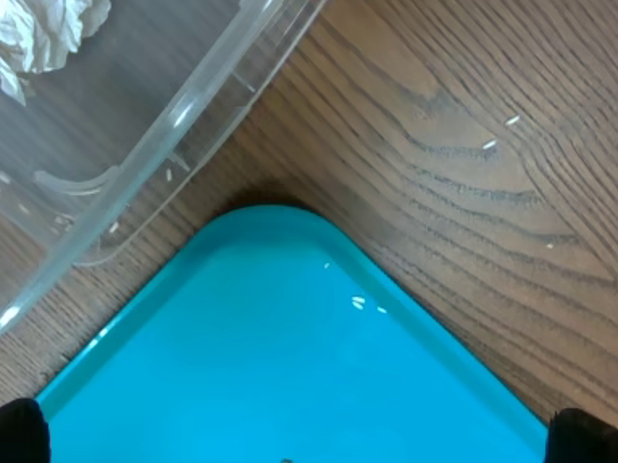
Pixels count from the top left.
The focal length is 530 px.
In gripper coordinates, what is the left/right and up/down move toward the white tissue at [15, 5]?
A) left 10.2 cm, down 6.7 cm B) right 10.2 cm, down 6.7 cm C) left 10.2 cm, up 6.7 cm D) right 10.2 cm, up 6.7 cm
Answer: C)
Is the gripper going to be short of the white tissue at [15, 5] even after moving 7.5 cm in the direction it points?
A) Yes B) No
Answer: A)
